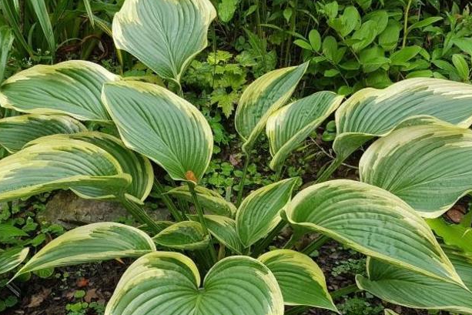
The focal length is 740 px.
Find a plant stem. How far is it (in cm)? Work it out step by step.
Location: (202, 220)
Endpoints: (189, 181), (215, 262)
Apparent span = √((215 − 189)² + (262 − 181)²) = 85 px
True span ≈ 11.8 cm
Depth = focal length × true span ÷ apparent span = 740 × 11.8 ÷ 85 = 102.7 cm
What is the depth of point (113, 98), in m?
1.048
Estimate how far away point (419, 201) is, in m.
0.981
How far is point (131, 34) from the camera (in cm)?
117.7
